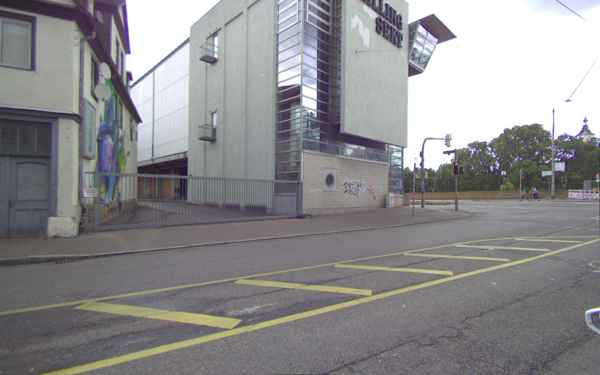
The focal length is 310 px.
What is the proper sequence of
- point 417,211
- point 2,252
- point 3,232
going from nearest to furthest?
point 2,252, point 3,232, point 417,211

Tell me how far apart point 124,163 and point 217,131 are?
7215 millimetres

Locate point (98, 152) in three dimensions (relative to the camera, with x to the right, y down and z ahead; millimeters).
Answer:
(-8565, -1530, 12958)

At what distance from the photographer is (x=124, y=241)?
879cm

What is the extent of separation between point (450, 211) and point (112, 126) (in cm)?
1937

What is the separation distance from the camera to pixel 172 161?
127ft

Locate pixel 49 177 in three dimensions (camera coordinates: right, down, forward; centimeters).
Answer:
(-765, -35, 933)

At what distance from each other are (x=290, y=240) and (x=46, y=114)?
26.8 feet

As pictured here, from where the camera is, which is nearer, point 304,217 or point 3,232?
point 3,232

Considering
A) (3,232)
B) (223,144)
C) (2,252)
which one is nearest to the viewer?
(2,252)

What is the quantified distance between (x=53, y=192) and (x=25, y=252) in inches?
117

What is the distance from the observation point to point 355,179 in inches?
843

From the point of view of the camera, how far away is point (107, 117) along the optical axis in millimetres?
14338

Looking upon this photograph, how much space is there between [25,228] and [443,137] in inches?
1220

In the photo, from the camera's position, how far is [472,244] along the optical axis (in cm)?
816

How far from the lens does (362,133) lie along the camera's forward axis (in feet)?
65.6

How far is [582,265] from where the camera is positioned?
6025 mm

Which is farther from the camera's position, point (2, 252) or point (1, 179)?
point (1, 179)

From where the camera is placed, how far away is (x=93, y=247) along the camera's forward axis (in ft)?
26.4

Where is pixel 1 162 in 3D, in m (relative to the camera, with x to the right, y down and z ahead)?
(-8.77, -0.76, 8.97)

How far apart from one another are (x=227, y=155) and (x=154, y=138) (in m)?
19.8

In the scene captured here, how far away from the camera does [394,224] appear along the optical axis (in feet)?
44.3

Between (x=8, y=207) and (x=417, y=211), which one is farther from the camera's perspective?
(x=417, y=211)
